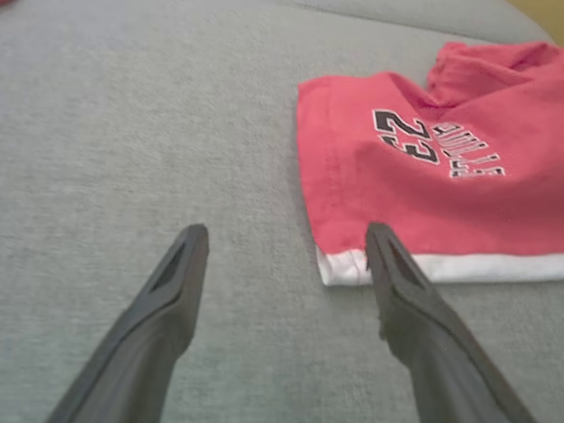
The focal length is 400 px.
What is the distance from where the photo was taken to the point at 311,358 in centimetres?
13.9

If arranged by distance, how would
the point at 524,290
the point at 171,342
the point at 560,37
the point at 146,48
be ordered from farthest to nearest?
the point at 560,37 > the point at 146,48 > the point at 524,290 > the point at 171,342

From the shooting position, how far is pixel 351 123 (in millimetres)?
197

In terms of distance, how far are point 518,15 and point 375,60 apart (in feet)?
2.01

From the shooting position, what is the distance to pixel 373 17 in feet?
1.95

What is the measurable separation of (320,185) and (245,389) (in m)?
0.09

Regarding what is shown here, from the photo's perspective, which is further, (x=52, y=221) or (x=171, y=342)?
(x=52, y=221)

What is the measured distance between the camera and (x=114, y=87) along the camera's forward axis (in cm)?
21.3

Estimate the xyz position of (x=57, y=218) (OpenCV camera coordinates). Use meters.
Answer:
(-0.085, 0.003, 0.152)

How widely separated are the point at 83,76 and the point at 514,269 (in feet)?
0.77

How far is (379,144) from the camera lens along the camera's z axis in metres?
0.18

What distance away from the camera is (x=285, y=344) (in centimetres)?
14.0

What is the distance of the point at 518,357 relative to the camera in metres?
0.15

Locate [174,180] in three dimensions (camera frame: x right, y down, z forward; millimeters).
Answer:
(-47, -13, 175)

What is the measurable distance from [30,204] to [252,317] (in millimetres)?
96

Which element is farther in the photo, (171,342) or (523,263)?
(523,263)

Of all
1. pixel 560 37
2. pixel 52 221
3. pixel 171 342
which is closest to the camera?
pixel 171 342

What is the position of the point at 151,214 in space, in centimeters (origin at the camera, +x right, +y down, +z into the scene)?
(-5.2, 0.1, 16.1)

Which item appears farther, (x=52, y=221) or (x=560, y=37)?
(x=560, y=37)

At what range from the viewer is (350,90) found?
0.727 feet

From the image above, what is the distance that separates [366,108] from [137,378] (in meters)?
0.18

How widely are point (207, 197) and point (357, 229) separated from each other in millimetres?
64

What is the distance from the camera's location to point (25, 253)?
141 millimetres
